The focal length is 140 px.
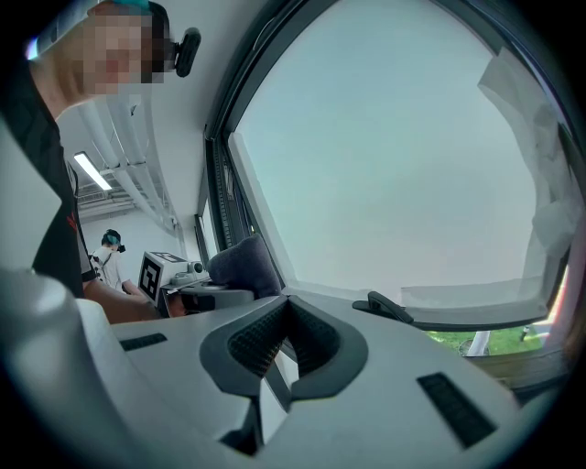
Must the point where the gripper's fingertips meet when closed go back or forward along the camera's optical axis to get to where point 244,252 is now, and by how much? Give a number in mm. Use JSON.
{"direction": "forward", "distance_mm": 40}

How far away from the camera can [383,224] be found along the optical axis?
0.24 meters

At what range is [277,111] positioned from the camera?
33.4 cm

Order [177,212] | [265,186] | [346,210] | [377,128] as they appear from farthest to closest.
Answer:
[177,212] → [265,186] → [346,210] → [377,128]

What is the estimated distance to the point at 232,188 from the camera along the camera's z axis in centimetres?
53.5

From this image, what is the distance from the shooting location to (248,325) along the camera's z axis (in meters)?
0.06

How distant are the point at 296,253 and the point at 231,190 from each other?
14.54 inches

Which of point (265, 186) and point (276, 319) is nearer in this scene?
point (276, 319)

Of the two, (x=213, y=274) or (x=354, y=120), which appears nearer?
(x=213, y=274)

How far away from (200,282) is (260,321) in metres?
0.18

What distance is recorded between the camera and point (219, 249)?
50.3 cm

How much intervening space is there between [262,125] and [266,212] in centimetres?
31.4

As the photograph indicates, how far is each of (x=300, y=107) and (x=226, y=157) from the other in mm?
397

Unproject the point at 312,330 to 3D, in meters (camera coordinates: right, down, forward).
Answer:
(0.012, 0.060, 0.074)

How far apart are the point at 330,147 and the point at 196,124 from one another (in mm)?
683

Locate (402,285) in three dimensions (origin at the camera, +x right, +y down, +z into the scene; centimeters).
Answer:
(23.3, 11.4, 24.2)

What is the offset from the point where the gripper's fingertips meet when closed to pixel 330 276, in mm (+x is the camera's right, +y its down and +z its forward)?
(116, 75, 280)

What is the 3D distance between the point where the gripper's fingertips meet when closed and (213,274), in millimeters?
103

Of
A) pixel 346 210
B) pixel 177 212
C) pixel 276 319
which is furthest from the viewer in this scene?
pixel 177 212

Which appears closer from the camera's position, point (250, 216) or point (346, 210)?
point (346, 210)

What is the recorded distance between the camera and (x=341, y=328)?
6.0cm

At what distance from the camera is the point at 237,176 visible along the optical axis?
50.2 cm

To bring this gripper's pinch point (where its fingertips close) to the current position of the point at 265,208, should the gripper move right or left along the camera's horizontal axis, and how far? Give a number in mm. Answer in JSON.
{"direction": "left", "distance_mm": 100}

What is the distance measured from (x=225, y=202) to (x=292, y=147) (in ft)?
1.09

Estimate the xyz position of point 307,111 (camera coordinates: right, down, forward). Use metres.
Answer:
(0.033, -0.297, 0.276)

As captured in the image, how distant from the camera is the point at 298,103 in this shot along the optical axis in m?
0.28

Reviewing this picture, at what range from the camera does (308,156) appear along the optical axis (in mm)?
321
